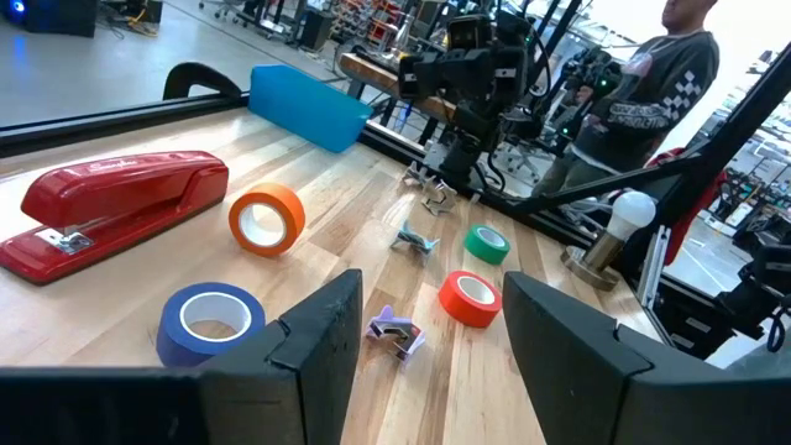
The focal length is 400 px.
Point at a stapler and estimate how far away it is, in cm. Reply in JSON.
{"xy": [111, 211], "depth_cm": 27.8}
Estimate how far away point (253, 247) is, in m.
0.359
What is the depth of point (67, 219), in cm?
24.8
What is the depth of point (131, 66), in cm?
295.6
